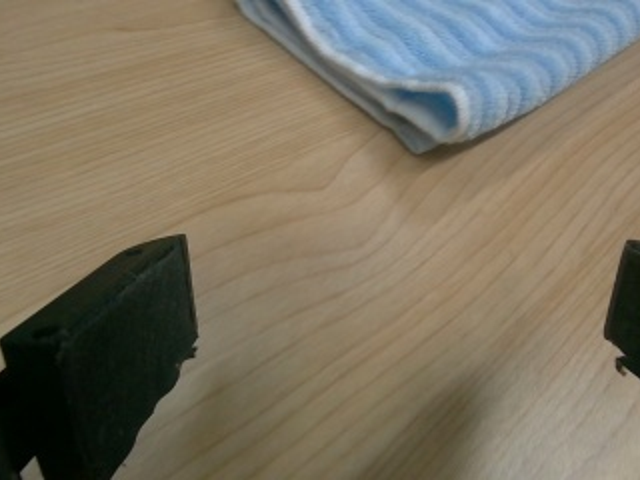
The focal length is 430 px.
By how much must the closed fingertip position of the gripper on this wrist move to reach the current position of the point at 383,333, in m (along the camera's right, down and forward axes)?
(-0.003, 0.019, 0.008)

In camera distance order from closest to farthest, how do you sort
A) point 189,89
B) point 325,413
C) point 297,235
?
point 325,413 → point 297,235 → point 189,89

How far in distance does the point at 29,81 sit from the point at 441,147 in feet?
0.493

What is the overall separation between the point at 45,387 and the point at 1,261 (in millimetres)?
85

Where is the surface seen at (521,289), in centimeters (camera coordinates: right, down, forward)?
(6.3, 1.5, 12.9)

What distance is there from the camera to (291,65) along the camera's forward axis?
0.588 feet

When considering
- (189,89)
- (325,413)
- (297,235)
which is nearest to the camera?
(325,413)

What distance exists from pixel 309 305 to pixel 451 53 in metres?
0.129

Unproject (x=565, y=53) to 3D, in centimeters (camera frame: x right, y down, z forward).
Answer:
(10.4, -7.9, 17.3)

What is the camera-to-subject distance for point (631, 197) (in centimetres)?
15.3

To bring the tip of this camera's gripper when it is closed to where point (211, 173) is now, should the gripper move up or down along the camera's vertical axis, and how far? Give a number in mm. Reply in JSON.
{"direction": "up", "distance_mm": 29}

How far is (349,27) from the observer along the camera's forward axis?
0.604 feet

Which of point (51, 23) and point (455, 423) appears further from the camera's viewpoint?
point (51, 23)

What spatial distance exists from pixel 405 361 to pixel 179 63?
0.464 feet

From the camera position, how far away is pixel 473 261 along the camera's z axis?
0.438 feet

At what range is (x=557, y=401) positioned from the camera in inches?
4.42

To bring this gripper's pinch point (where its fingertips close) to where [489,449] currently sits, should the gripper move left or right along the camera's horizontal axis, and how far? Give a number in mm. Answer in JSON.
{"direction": "right", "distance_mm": 22}

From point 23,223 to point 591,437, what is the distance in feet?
0.551

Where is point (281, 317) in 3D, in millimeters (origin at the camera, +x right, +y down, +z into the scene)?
(-10, 21, 121)

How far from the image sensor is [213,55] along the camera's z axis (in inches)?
7.03

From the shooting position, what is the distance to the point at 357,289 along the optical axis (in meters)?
0.126

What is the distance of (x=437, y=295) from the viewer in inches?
4.98

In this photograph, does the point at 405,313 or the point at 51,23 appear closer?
the point at 405,313

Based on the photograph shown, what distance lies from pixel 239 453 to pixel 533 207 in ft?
0.397

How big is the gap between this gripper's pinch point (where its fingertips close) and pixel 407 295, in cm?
1.9

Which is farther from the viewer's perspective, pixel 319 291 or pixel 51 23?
pixel 51 23

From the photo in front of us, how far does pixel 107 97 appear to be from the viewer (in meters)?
0.161
